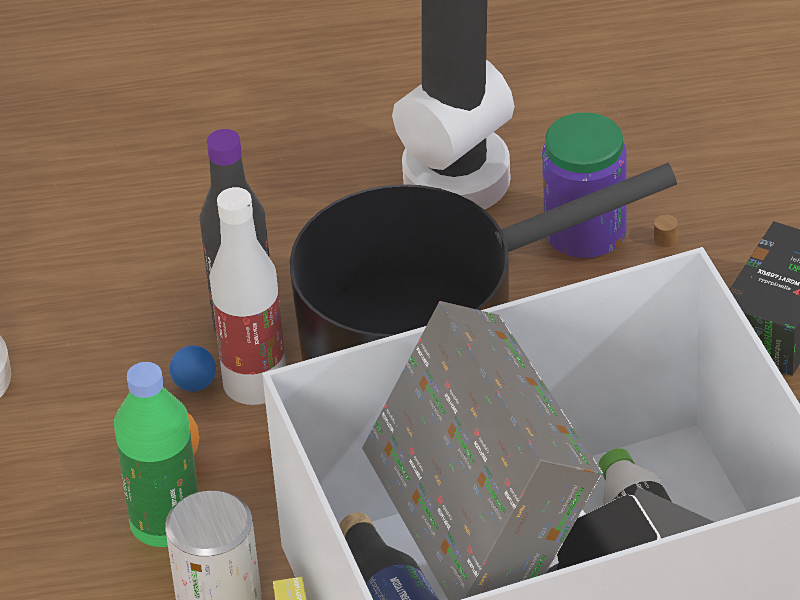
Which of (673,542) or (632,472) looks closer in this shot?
(673,542)

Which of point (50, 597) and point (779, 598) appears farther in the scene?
point (50, 597)

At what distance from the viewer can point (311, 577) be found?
2.85m

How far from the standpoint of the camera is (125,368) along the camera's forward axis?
10.260 ft

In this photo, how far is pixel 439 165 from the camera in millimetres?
3211

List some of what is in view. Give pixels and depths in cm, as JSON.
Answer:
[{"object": "box", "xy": [479, 456], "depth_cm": 268.8}, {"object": "cylinder", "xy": [665, 230], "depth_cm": 319.2}]

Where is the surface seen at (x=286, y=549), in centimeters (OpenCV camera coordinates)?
(-10.0, 21.9, 294.0)

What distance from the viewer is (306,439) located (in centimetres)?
287.2

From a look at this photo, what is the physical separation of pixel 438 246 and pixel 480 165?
125 millimetres

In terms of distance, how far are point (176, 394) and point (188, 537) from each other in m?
0.30

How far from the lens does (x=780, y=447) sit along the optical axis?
2.81m

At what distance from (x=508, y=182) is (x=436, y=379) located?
538 millimetres

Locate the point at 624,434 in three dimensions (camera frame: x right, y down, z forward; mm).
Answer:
(202, 121, 3010)

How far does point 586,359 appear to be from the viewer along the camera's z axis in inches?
115.19

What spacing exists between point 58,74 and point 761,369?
3.118 feet

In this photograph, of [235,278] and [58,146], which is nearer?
[235,278]

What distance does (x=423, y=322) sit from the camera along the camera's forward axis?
3.15m

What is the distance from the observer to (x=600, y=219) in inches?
124.47
